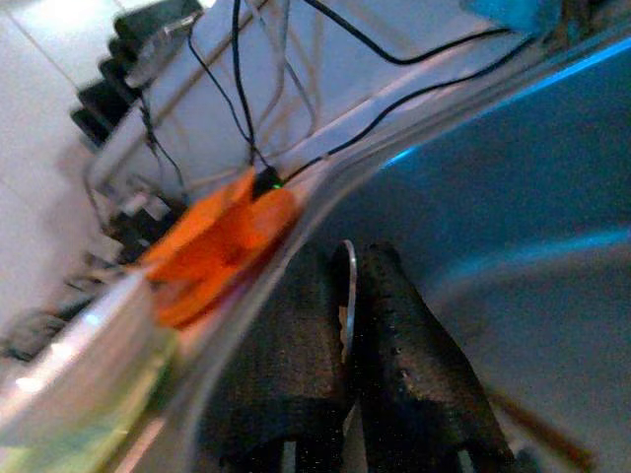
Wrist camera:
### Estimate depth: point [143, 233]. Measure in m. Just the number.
0.740

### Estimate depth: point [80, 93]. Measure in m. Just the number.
0.754

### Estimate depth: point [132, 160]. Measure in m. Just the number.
0.782

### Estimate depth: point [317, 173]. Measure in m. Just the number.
0.508

